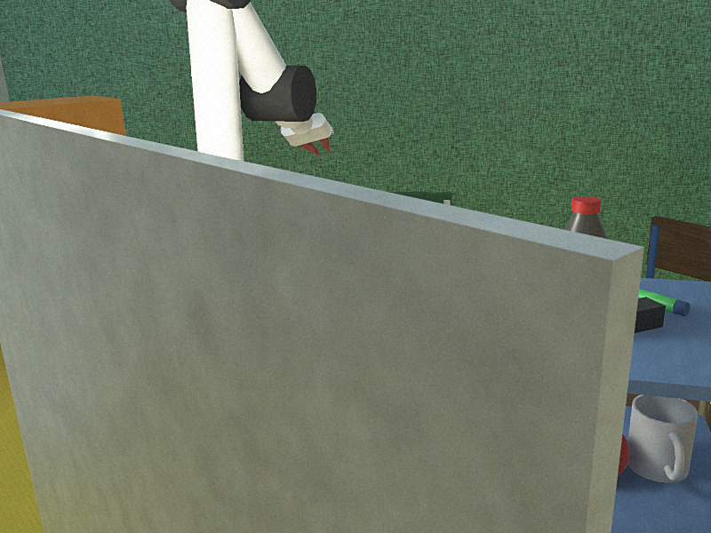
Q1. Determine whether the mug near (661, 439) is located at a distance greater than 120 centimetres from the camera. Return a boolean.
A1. False

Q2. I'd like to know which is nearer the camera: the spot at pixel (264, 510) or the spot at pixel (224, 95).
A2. The spot at pixel (264, 510).

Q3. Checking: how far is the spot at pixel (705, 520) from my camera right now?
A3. About 76.6 centimetres.

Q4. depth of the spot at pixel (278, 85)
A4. About 113.4 centimetres.

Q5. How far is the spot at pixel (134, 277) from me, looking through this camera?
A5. About 54.6 centimetres.

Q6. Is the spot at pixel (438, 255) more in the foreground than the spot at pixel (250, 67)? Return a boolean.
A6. True

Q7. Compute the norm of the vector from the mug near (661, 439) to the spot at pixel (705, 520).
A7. About 9.9 centimetres.

